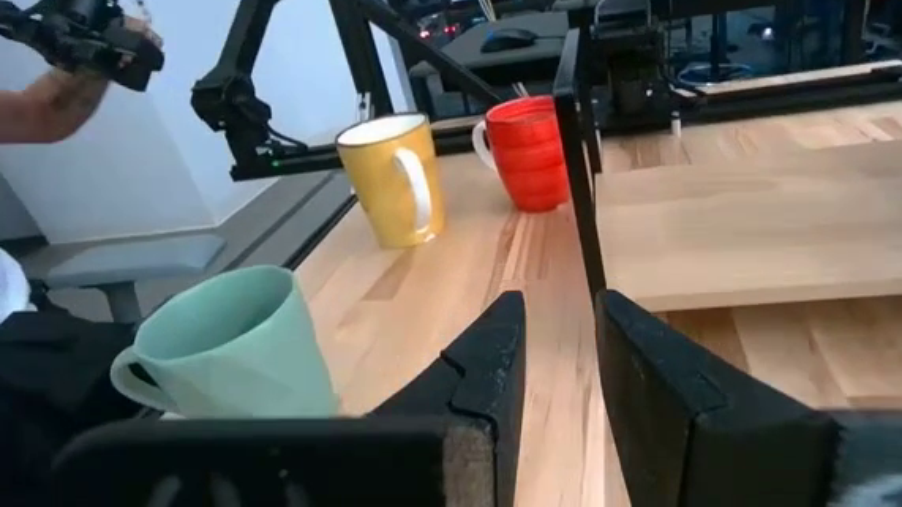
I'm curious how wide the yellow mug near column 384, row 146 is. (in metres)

Roughly 0.081 m

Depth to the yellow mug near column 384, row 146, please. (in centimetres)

Roughly 46.4 cm

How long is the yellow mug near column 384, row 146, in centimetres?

Roughly 13.4 cm

